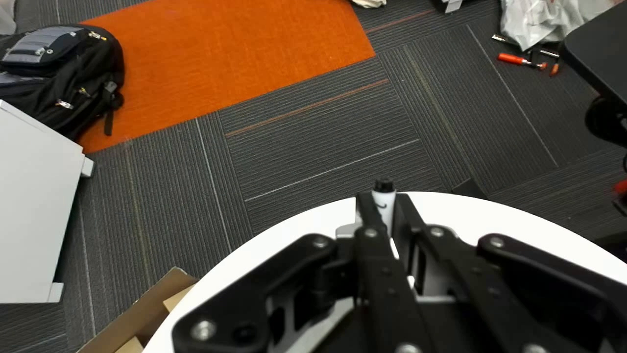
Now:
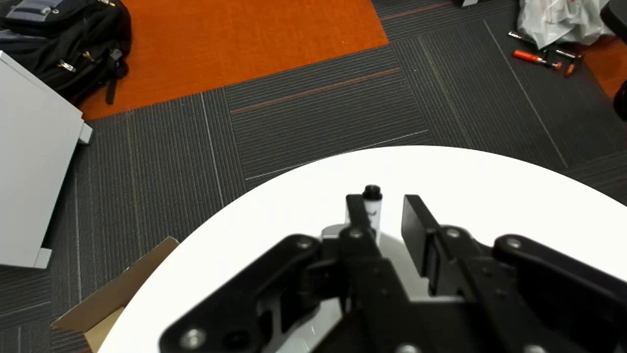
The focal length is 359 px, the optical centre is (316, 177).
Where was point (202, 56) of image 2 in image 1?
[194, 81]
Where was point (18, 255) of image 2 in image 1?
[32, 292]
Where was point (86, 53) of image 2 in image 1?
[82, 89]
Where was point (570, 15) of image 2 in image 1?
[551, 16]
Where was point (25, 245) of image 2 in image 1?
[37, 282]
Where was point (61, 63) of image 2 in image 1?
[59, 102]
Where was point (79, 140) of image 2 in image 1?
[81, 174]
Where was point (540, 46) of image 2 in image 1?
[523, 48]
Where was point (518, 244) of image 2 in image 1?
on the gripper
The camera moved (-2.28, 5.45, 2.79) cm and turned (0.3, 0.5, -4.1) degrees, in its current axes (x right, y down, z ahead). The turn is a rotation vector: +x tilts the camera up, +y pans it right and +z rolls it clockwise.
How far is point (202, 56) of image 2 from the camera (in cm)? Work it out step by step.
Same point in image 1: (194, 81)
Lens distortion: small
Corrected for the turn = (194, 81) rotated by (-0.3, -0.5, 4.1) degrees = (198, 74)
Disparity in y = 74 − 56 = 18 px
Pixels from centre = 74 − 177 = -103 px
Depth = (focal length × move down − pixels from centre × move ahead) / disparity = (359 × 5.45 − (-103) × 2.79) / 18 = (1956.55 − (-287.37)) / 18 = 2243.92 / 18 = 124.7 cm
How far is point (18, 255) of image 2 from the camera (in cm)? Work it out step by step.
Same point in image 1: (32, 292)
Lens distortion: small
Corrected for the turn = (32, 292) rotated by (-0.3, -0.5, 4.1) degrees = (19, 274)
Disparity in y = 274 − 255 = 19 px
Pixels from centre = 274 − 177 = 97 px
Depth = (focal length × move down − pixels from centre × move ahead) / disparity = (359 × 5.45 − 97 × 2.79) / 19 = (1956.55 − 270.63) / 19 = 1685.92 / 19 = 88.7 cm
